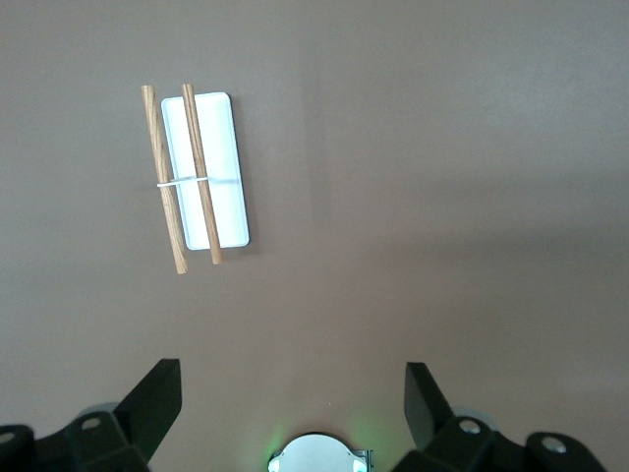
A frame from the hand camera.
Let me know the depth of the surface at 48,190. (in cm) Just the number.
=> 62.9
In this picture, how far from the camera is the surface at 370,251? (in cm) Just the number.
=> 62.5
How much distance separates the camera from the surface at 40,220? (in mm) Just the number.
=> 643
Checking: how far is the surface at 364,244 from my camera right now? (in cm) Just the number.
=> 62.2
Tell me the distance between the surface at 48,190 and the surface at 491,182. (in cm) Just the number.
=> 71.9
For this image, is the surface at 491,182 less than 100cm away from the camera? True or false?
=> True.
